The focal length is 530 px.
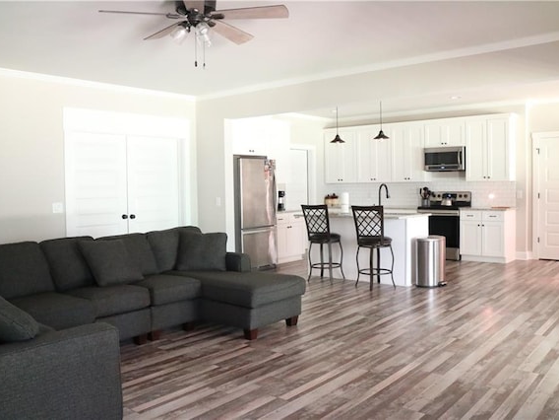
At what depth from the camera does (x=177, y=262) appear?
5.53 meters

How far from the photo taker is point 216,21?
3.82 m

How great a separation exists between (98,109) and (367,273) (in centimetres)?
401

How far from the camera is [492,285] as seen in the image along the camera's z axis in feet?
22.9

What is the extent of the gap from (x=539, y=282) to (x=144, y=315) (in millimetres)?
5273

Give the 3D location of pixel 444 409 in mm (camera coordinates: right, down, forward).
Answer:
(984, 1190, 3202)

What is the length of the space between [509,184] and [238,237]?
15.6 feet

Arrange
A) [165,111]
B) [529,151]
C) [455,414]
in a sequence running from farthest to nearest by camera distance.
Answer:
[529,151], [165,111], [455,414]

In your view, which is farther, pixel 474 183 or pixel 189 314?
pixel 474 183

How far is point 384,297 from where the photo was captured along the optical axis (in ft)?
20.9

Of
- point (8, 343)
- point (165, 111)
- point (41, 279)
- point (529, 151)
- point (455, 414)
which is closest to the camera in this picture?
point (8, 343)

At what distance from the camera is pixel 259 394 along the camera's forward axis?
3.47 metres

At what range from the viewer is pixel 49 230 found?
606 centimetres

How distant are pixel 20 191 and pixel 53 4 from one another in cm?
270

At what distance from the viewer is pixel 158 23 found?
4265 mm

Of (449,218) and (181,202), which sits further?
(449,218)

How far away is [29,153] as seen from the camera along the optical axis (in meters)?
5.86

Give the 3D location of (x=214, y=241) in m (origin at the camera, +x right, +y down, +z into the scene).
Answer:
(-0.69, 0.33, 5.60)

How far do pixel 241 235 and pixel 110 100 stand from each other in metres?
2.65

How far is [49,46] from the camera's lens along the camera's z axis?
4813 mm

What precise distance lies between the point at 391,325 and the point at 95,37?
12.2 feet

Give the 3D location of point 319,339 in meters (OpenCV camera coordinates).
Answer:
(0.35, 1.13, 4.69)

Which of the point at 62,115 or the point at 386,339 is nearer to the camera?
the point at 386,339
